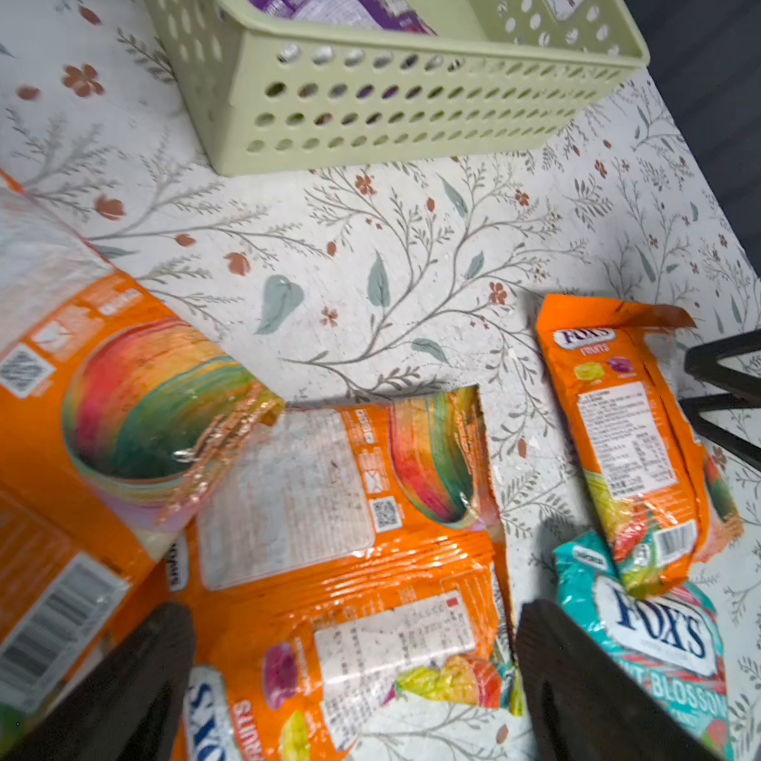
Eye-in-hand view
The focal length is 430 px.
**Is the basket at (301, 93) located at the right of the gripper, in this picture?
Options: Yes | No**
No

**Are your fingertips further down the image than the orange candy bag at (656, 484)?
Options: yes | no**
yes

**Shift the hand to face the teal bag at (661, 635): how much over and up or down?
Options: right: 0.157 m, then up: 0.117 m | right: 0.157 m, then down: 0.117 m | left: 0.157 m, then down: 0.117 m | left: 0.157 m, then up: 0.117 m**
right: 0.157 m, then down: 0.117 m

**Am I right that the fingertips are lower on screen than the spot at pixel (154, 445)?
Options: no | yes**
yes

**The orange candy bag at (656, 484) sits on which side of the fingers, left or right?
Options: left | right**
right

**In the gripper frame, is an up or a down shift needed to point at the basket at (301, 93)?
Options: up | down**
up

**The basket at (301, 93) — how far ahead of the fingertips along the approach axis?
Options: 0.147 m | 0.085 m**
0.147 m

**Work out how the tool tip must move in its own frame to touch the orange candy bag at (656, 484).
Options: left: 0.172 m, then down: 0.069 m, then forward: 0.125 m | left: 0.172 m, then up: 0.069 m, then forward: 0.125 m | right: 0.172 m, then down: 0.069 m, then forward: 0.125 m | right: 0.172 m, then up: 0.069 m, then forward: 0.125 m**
right: 0.172 m, then down: 0.069 m, then forward: 0.125 m

